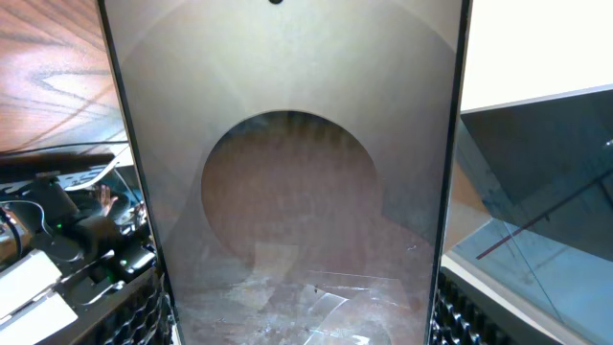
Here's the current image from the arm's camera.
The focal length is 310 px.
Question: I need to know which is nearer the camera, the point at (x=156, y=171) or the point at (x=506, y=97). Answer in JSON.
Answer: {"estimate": "point at (x=156, y=171)"}

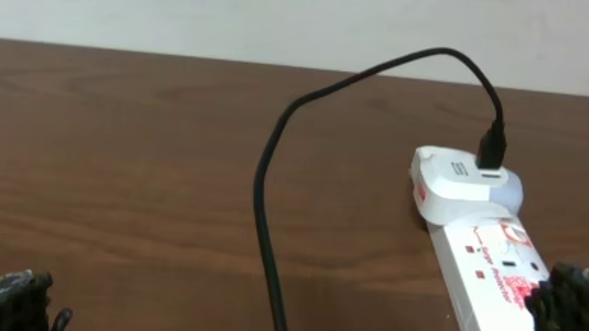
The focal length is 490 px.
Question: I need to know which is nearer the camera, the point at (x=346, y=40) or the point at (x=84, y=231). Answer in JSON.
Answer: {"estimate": "point at (x=84, y=231)"}

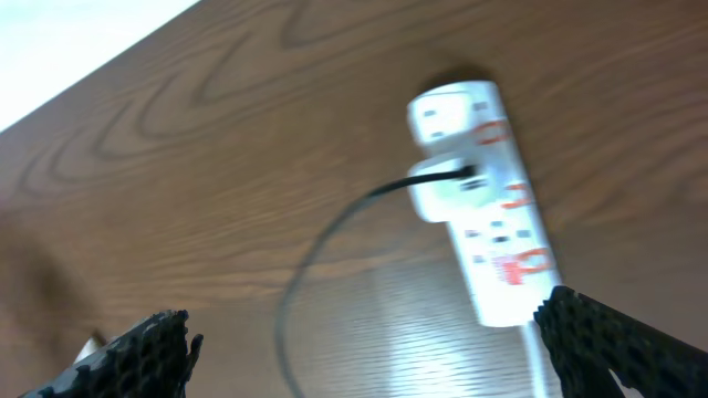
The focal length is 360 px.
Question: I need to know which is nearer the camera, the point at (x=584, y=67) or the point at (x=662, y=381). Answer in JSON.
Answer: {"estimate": "point at (x=662, y=381)"}

